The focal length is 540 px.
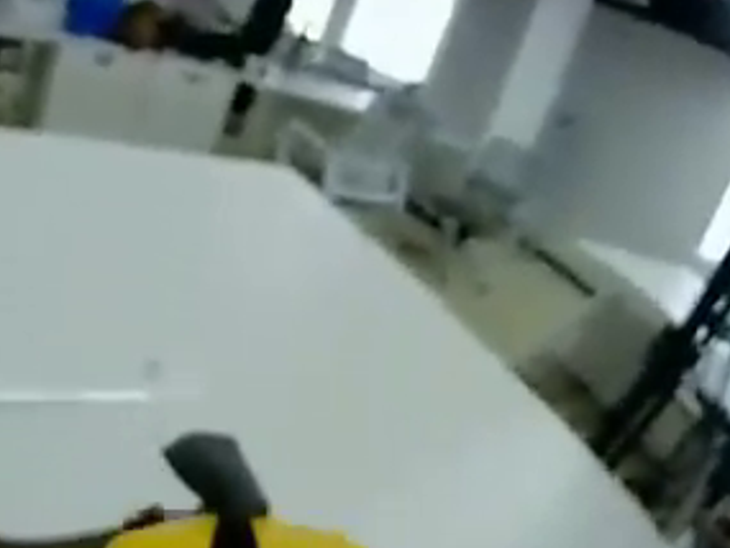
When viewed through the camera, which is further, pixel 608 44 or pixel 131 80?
pixel 608 44

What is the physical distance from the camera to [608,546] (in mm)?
471

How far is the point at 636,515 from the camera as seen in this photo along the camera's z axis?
1.785 ft

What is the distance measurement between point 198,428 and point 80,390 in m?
0.095

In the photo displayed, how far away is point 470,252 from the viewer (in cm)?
406.1

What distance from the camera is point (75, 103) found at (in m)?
1.865

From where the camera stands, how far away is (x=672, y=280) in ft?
8.414

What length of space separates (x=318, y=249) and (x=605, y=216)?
4229 mm

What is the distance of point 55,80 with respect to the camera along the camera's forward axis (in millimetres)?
1767

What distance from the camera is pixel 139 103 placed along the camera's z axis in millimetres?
2029

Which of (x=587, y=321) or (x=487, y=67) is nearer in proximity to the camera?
(x=587, y=321)

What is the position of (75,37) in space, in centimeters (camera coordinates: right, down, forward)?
(-106.8, -94.7, 175.3)

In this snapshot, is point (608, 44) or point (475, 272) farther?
point (608, 44)

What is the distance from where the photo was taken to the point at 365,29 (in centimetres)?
575.2

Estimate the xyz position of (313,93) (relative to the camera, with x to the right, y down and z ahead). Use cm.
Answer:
(-23.5, -92.9, 270.2)

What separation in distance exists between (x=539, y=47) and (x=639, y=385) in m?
3.683

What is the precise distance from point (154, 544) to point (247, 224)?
705 millimetres

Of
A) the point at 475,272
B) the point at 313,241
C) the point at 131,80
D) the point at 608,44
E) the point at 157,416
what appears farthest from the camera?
the point at 608,44

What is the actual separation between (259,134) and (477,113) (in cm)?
166.9

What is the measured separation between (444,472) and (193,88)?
208.7cm

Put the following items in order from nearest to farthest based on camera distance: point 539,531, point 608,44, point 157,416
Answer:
point 157,416 < point 539,531 < point 608,44

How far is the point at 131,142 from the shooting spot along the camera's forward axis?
2.108 m

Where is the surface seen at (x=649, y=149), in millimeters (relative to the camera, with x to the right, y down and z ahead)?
(2466, -1023, 4088)
